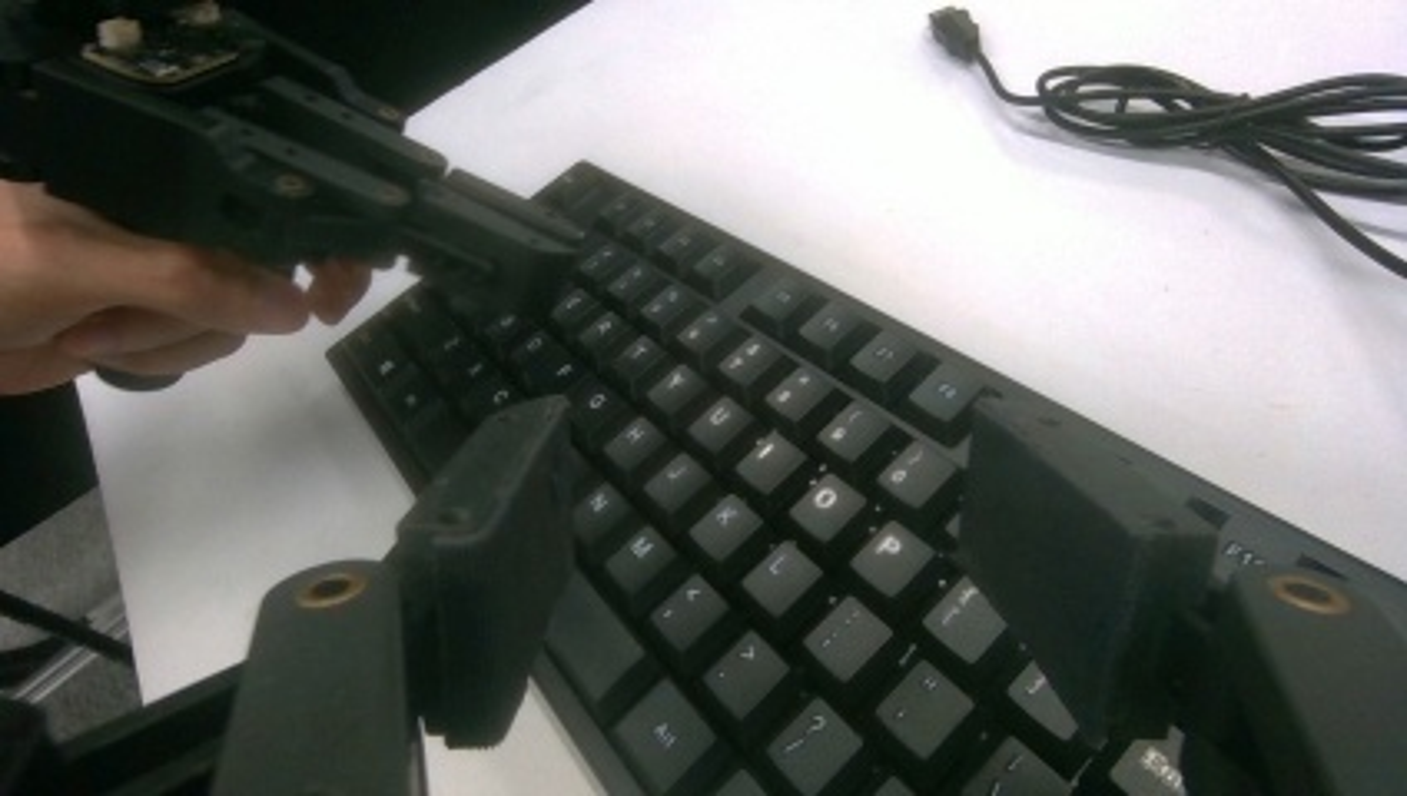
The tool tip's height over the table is 74 millimeters.
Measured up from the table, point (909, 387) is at 19 millimeters.
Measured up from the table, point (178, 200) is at 103 millimeters.
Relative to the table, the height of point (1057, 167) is 0 millimeters.
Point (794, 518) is 21 millimeters above the table.
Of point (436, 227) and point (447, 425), point (447, 425) is lower.
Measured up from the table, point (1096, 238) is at 0 millimeters.
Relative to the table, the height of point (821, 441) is 22 millimeters.
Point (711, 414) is 22 millimeters above the table.
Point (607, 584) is 16 millimeters above the table.
